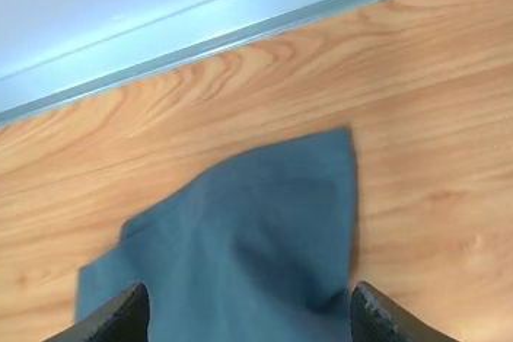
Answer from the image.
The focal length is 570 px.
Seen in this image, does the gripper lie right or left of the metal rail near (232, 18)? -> right
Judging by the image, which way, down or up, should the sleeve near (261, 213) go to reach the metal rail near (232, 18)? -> up
